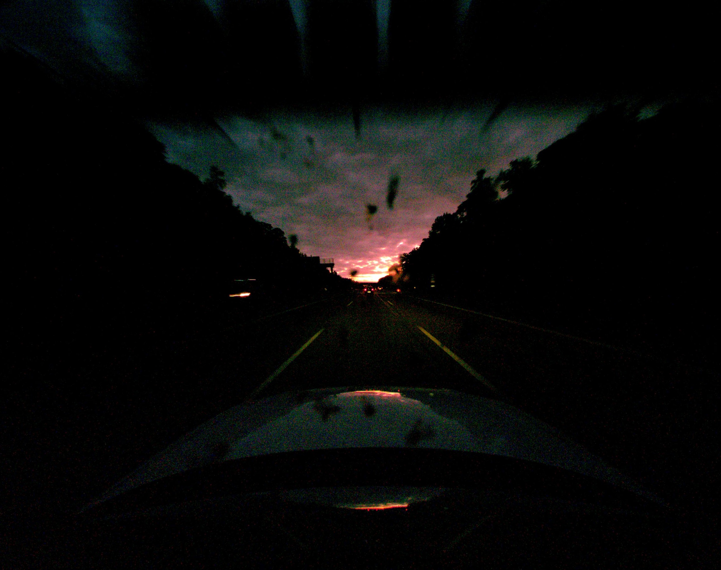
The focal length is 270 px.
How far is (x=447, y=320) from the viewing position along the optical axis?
1102cm

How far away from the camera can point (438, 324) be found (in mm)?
10059

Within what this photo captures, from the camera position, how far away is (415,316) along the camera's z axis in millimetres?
12621

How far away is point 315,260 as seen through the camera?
56.4 m

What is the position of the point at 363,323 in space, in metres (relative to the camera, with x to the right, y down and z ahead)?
(-0.08, 1.58, 10.89)

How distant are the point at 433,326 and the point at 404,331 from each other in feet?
4.70

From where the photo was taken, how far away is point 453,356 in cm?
560

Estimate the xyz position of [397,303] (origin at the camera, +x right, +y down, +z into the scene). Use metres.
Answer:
(2.56, 1.60, 21.58)

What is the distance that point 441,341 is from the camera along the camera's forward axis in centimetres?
700

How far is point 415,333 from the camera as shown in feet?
27.1

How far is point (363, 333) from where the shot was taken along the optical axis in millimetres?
8410

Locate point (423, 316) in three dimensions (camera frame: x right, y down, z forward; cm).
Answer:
(274, 152, 1270)

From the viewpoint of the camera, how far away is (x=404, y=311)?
15318mm

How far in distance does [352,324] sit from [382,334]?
2.36 metres
